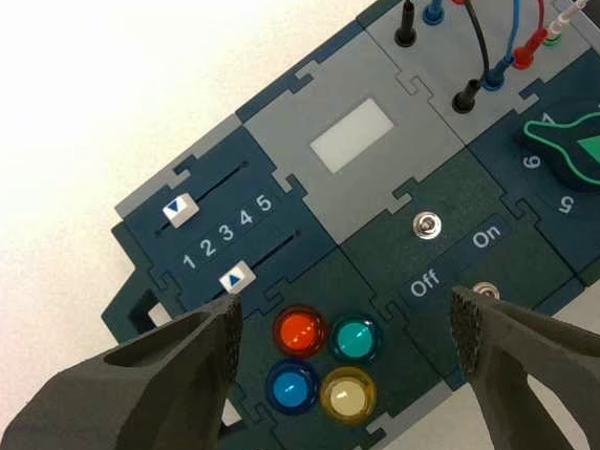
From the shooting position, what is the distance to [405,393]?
26.2 centimetres

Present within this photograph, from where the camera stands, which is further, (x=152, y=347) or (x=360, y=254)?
(x=360, y=254)

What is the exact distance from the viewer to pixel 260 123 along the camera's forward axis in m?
0.29

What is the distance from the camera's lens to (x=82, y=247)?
1.298 ft

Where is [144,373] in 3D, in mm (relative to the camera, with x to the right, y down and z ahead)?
(-29, 28, 85)

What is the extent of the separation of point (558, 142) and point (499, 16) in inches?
3.64

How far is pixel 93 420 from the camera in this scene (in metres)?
0.07

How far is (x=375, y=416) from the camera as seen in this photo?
0.26 m

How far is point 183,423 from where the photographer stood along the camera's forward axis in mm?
109

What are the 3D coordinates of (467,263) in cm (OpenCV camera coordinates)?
(9.9, 2.3, 26.5)

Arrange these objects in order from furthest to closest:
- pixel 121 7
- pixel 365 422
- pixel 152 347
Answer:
1. pixel 121 7
2. pixel 365 422
3. pixel 152 347

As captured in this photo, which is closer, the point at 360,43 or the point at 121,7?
the point at 360,43

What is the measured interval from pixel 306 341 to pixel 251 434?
0.07 metres

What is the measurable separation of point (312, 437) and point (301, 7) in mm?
339

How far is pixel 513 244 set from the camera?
263 millimetres

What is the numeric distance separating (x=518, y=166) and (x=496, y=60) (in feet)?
0.22

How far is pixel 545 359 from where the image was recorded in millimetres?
91

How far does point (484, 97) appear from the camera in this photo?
0.28 metres

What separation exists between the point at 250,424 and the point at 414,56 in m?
0.25

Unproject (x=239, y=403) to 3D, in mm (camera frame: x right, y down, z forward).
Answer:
(-36, 108, 274)

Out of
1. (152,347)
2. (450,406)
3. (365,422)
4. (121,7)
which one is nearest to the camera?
(152,347)

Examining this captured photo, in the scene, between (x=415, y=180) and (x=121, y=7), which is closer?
(x=415, y=180)

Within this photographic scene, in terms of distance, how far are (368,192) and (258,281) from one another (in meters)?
0.09
